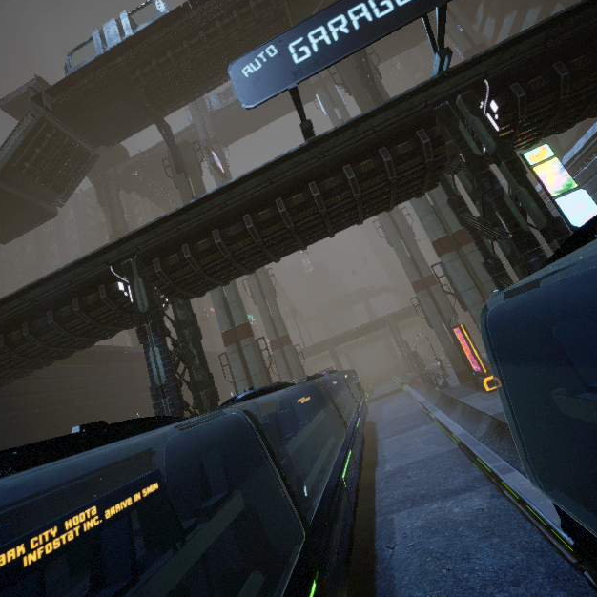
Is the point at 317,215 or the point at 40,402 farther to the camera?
the point at 40,402

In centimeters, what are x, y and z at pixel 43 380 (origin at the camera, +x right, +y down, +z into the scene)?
(-1670, 540, 1997)

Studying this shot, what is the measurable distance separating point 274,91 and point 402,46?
4438cm

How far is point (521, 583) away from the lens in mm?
6986

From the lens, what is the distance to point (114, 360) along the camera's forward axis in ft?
88.7

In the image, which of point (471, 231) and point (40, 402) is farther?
point (40, 402)

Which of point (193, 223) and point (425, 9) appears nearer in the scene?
point (425, 9)

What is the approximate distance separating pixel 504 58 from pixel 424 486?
650 inches

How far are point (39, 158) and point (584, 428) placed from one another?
106 ft

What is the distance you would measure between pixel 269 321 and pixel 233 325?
35.2ft

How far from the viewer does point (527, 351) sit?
181 inches

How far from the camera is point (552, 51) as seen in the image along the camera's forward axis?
31.8 feet

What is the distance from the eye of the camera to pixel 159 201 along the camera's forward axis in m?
51.5

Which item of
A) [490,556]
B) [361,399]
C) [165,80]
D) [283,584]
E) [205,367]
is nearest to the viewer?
[283,584]

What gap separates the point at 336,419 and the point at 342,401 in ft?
27.3

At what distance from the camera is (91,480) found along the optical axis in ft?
63.1

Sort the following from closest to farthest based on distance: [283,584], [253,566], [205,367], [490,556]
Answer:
[283,584]
[253,566]
[490,556]
[205,367]

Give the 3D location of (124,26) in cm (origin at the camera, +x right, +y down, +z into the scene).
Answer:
(-1228, -1921, 2160)

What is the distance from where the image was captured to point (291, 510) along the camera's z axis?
5760 mm

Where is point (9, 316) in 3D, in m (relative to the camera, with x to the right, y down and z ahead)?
(-12.39, 0.76, 13.06)

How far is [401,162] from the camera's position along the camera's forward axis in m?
10.7

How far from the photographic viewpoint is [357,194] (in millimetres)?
10942

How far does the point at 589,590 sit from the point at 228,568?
7363 mm
